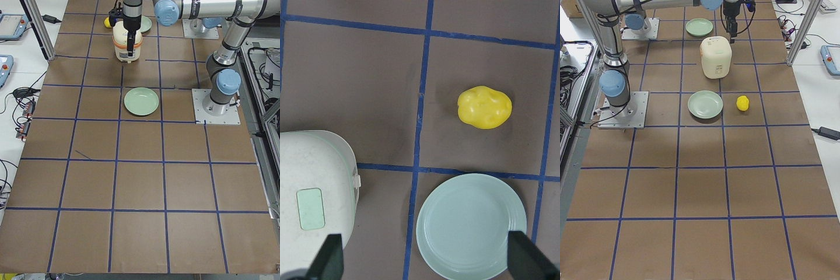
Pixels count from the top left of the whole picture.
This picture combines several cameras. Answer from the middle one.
Measured from the camera, the spot at (290, 156) is 28.2 cm away.
Measured from the camera, the green plate seen at (471, 227) is 49.9 cm away.
The image puts the spot at (450, 59) at a depth of 47.7 cm.
Looking through the camera, the spot at (285, 145) is about 28.4 cm away.
